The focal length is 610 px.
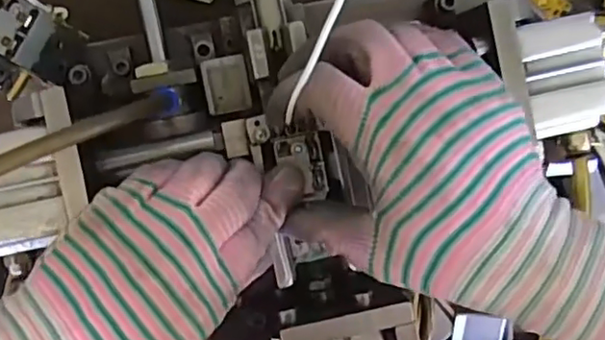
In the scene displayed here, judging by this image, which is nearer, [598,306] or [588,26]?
[598,306]

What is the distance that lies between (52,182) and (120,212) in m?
0.051

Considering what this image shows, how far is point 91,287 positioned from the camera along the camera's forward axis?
0.238 meters

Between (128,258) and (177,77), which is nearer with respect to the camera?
(128,258)

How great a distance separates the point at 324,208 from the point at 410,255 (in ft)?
0.158

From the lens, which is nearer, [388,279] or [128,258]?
[128,258]

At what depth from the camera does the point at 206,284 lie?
0.798ft

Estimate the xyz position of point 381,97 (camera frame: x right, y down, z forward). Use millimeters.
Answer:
(31, -29, 244)

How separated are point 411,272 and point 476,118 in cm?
6.8

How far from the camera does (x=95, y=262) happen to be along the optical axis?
24.0 centimetres

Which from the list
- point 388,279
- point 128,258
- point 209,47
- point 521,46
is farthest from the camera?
point 209,47

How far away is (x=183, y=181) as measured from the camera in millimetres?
257

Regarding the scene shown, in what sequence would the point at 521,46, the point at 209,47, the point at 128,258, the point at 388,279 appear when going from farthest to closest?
the point at 209,47, the point at 521,46, the point at 388,279, the point at 128,258

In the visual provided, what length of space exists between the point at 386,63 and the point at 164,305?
0.427 ft

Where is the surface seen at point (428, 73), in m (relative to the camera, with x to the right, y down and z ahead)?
(0.052, -0.040, 0.253)

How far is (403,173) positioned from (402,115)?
0.076 ft

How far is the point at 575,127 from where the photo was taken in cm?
32.0

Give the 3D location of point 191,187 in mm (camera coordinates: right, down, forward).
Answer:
(-47, 7, 254)

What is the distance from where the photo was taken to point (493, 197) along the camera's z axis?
24.4 cm

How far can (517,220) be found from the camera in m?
0.244

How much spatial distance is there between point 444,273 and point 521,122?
74mm

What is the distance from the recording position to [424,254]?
0.249 metres

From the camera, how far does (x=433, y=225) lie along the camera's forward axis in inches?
9.57
